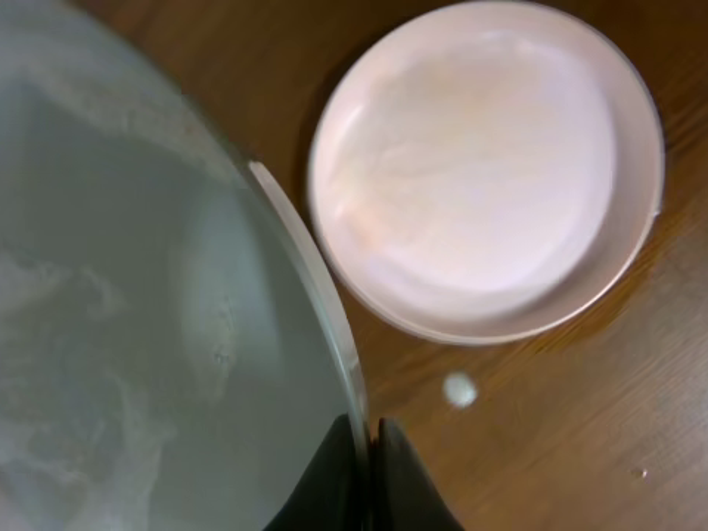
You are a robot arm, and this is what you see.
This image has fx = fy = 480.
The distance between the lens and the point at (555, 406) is 0.271 m.
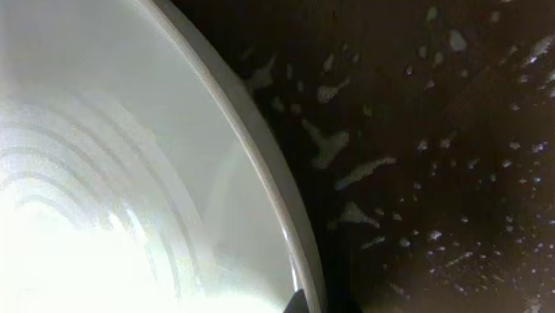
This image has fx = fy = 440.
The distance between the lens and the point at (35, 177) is 0.124 m.
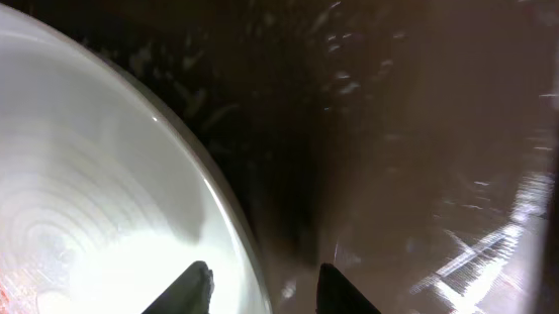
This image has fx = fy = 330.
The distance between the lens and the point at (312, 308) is 0.109 m.
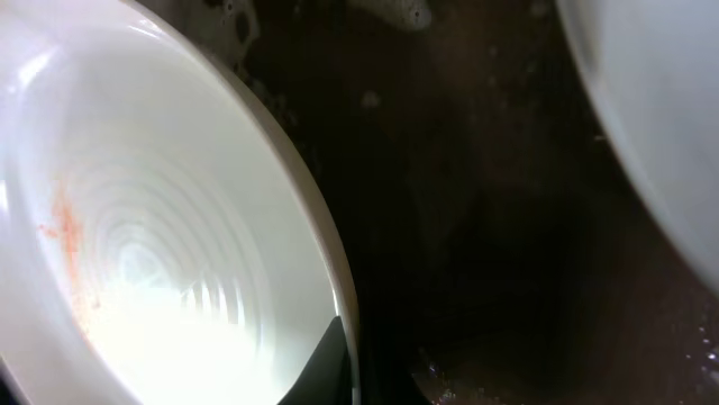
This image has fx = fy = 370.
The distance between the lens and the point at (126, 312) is 0.145 m.
